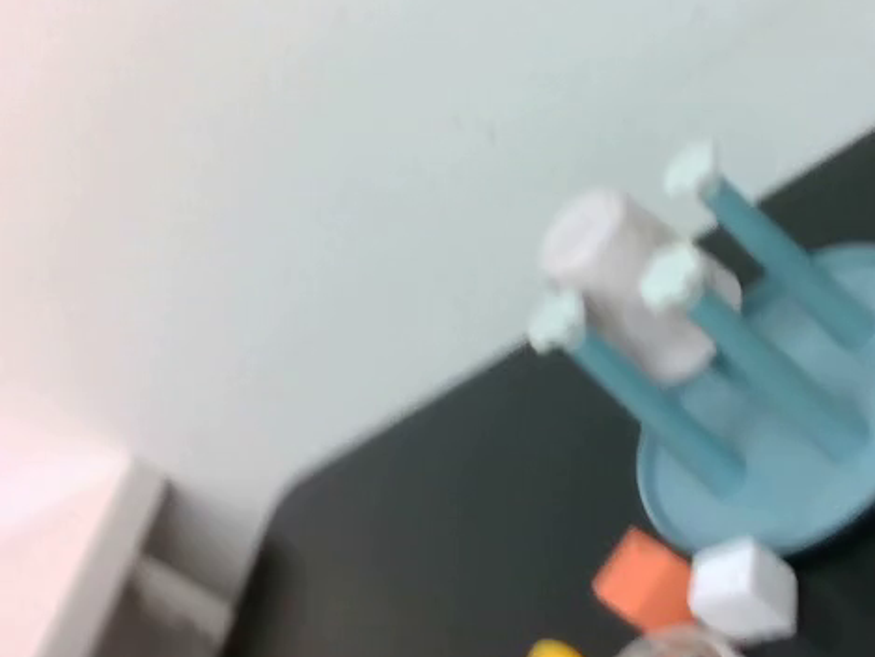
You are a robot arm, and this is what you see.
gripper aperture needed for the white cube located at (739,588) (millimetres)? A rough figure will do. Format: JSON
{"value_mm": 38}

I'd like the distance from the camera to the orange cube located at (640,583). Give it in millimetres. A rough figure will do. Format: JSON
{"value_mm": 432}

Can you tell whether the orange cube located at (640,583) is broader than 70 millimeters? Format: JSON
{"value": false}

what is distance between the white cube located at (739,588) and the orange cube located at (640,583)
Give it in millimetres. A rough figure will do. Format: JSON
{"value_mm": 53}

